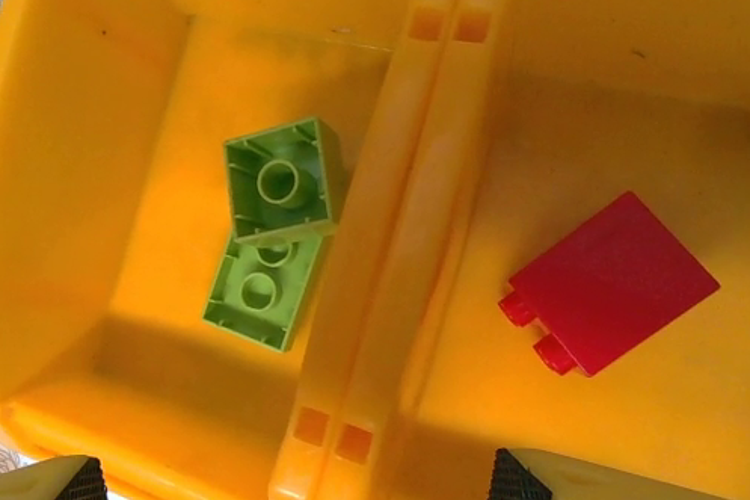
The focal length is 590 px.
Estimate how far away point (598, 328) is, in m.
0.15
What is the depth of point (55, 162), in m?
0.18
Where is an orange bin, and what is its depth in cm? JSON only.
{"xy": [174, 24], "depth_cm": 21.8}
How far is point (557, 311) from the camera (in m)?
0.15
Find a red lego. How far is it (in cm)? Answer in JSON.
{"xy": [616, 278], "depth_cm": 14.9}
